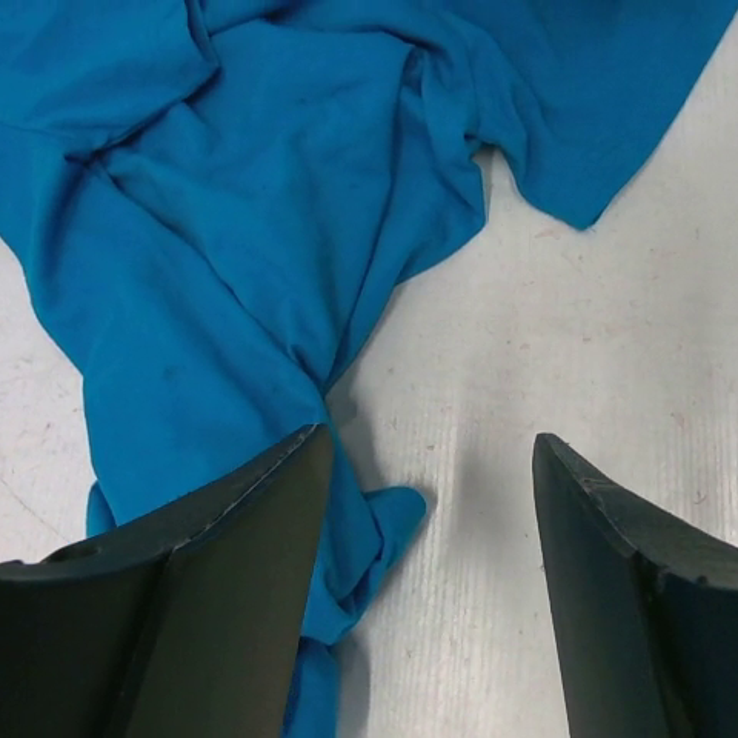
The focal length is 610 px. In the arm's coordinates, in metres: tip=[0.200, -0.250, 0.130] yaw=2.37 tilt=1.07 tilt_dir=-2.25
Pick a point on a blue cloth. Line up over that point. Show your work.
Blue cloth: pixel (214, 180)
Where the gripper would land: (487, 463)
Offset right in the image ≈ -0.128 m
Offset up in the image ≈ 0.132 m
Image right, in the arm's axes = (cos(yaw), sin(yaw)) = (cos(2.37), sin(2.37)) = (-0.717, 0.697)
Image up, in the arm's axes = (-sin(yaw), cos(yaw)) = (-0.697, -0.717)
Move = offset right × image right + offset up × image up = -0.128 × (-0.717, 0.697) + 0.132 × (-0.697, -0.717) = (0.000, -0.184) m
Target = tip + move = (0.200, -0.250) + (0.000, -0.184) = (0.200, -0.434) m
Distance to move = √(0.000² + (-0.184)²) = 0.184 m
Lined up before the move (within 0.02 m)? 0.184 ≥ 0.02, so no
